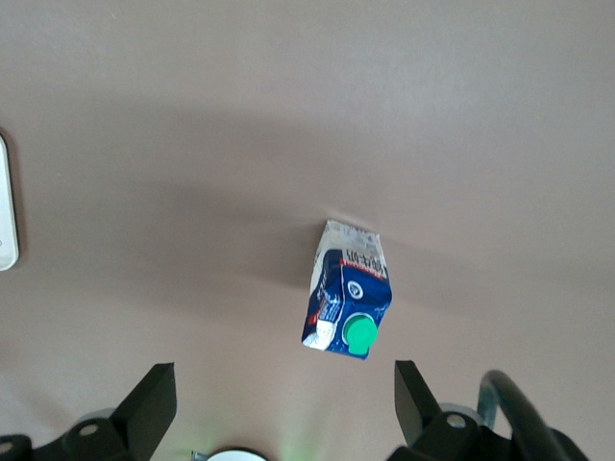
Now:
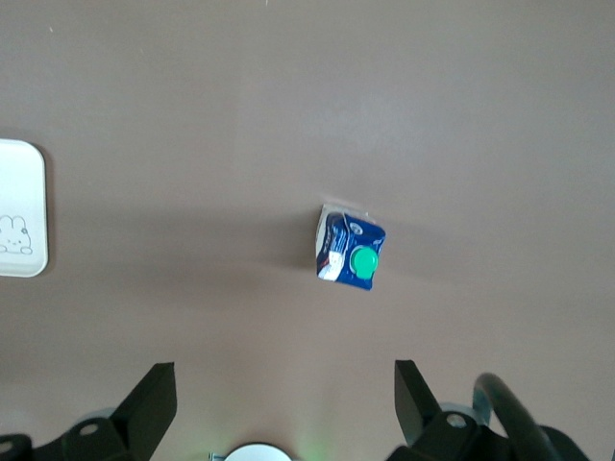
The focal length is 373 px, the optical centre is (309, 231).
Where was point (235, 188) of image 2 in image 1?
[226, 193]
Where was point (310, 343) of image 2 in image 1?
[302, 362]
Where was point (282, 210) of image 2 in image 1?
[278, 223]
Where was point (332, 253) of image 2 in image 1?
[321, 321]
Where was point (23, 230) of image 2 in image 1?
out of view
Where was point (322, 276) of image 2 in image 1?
[308, 343]
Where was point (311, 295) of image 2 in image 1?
hidden
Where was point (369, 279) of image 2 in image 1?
[364, 355]
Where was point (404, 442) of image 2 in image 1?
on the gripper
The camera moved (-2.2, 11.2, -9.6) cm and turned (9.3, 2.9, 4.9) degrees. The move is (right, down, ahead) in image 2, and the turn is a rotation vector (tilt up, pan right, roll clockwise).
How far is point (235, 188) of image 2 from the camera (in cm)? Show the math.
Match in image 1: (226, 193)
Lens distortion: small
Corrected for the turn = (226, 193) rotated by (-9.3, -2.9, -4.9) degrees = (206, 262)
Parallax in y = 262 - 188 = 74 px
Pixels from centre = 262 - 231 = 31 px
Depth = (focal length * move down - pixels from centre * move ahead) / parallax = (373 * 11.2 - 31 * (-9.6)) / 74 = (4177.6 - (-297.6)) / 74 = 4475.2 / 74 = 60.5 cm
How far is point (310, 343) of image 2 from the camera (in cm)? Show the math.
Match in image 1: (302, 362)
Lens distortion: small
Corrected for the turn = (302, 362) rotated by (-9.3, -2.9, -4.9) degrees = (297, 436)
Parallax in y = 436 - 343 = 93 px
Pixels from centre = 436 - 231 = 205 px
Depth = (focal length * move down - pixels from centre * move ahead) / parallax = (373 * 11.2 - 205 * (-9.6)) / 93 = (4177.6 - (-1968)) / 93 = 6145.6 / 93 = 66.1 cm
